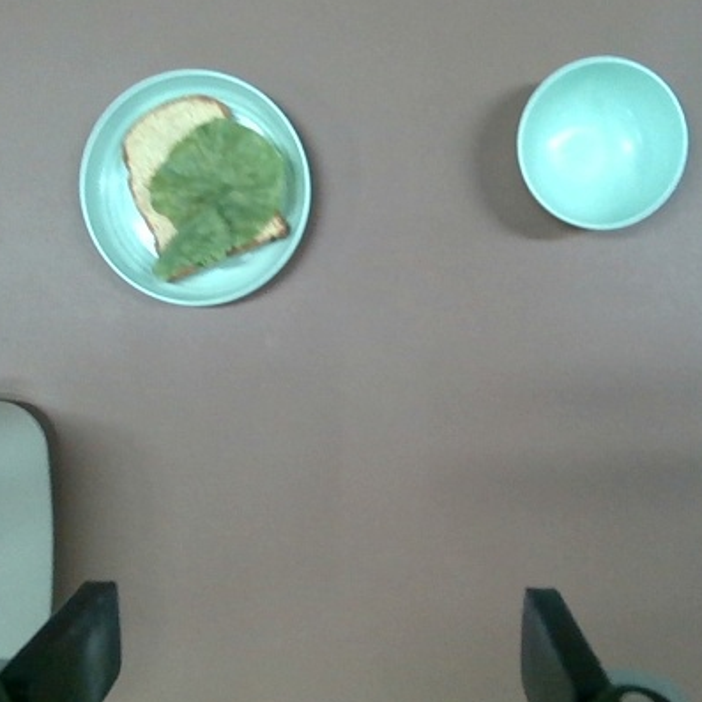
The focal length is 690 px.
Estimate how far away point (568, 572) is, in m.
0.63
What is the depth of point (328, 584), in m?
0.64
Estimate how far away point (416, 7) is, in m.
0.59
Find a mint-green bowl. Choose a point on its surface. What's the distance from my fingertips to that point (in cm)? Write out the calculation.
Where the fingertips would meet: at (321, 625), depth ≈ 16.4 cm
Mint-green bowl: at (603, 129), depth ≈ 58.6 cm
Forward = object depth − fingertip depth = 58.6 − 16.4 = 42.2 cm
Right of the fingertips ≈ 21.6 cm
Down from the fingertips ≈ -26.5 cm
Straight-line distance = √(forward² + right² + down²) = √(42.2² + 21.6² + (-26.5)²) = 54.3 cm
